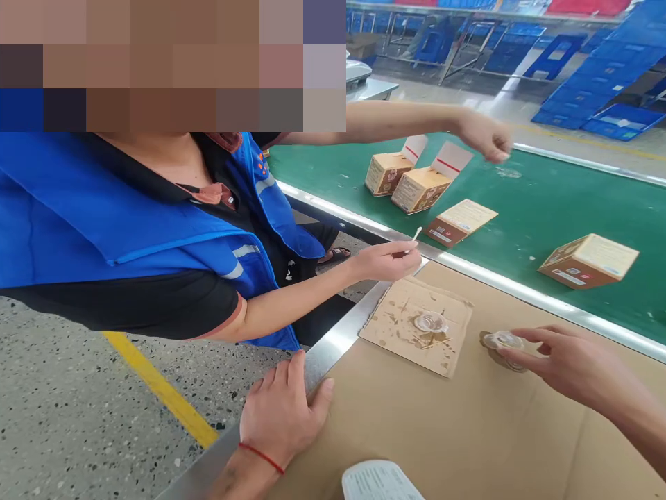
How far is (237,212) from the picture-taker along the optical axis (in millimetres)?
295

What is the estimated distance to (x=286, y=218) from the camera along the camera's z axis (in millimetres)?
458

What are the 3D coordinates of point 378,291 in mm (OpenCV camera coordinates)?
(81, 102, 413)

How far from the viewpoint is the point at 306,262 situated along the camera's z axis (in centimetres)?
60.2

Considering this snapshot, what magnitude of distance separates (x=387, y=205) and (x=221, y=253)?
1.464 feet

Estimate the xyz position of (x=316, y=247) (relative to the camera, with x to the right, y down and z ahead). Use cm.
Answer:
(-5.5, -1.1, 69.7)

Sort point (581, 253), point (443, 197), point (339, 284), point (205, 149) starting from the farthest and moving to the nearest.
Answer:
point (443, 197)
point (581, 253)
point (339, 284)
point (205, 149)

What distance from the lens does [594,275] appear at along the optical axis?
0.433 meters

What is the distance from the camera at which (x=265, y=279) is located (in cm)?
35.5

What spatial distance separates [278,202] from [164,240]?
0.270 metres

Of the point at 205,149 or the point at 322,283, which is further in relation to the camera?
the point at 322,283

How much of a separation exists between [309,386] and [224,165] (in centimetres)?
41.1

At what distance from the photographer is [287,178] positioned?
2.038 feet

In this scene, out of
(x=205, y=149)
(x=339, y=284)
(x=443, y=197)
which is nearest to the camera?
(x=205, y=149)

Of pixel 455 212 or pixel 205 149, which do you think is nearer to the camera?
pixel 205 149

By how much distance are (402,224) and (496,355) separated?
13.86 inches

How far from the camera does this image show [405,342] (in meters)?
0.358

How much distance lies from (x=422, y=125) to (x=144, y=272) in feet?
1.618

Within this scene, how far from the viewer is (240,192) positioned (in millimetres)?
303

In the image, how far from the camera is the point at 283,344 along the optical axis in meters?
0.514

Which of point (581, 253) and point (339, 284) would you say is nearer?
point (339, 284)

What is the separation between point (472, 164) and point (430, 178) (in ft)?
1.074

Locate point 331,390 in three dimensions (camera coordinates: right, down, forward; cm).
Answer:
(-0.3, 25.7, 30.1)
